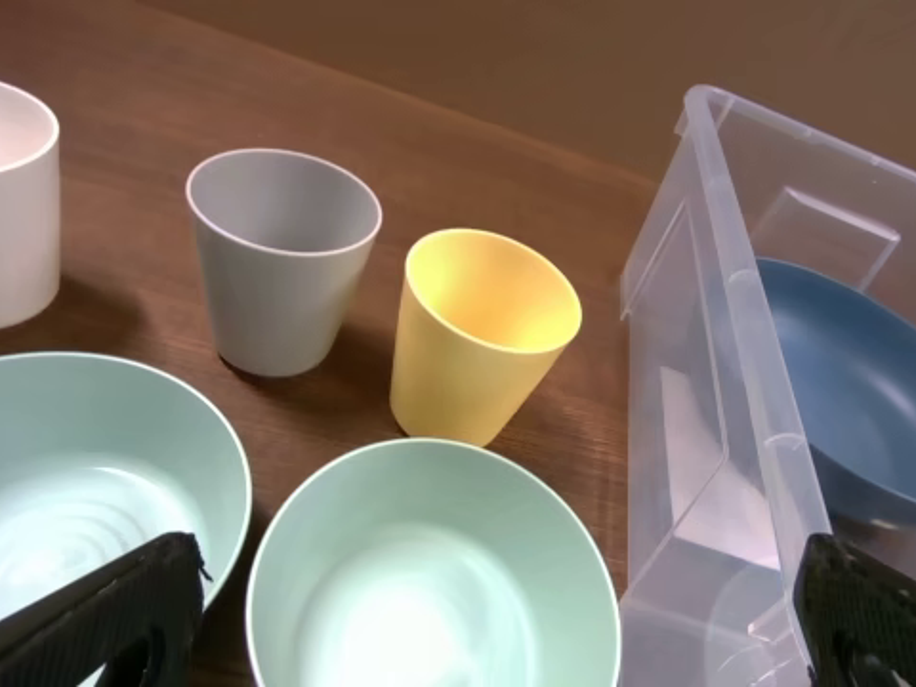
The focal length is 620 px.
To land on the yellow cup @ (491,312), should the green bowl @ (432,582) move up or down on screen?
up
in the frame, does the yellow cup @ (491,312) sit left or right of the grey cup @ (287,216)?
right
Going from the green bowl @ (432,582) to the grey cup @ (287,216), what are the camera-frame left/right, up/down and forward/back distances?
left by 0.075 m; up by 0.155 m; forward by 0.052 m
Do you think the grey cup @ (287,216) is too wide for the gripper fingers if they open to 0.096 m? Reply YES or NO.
NO
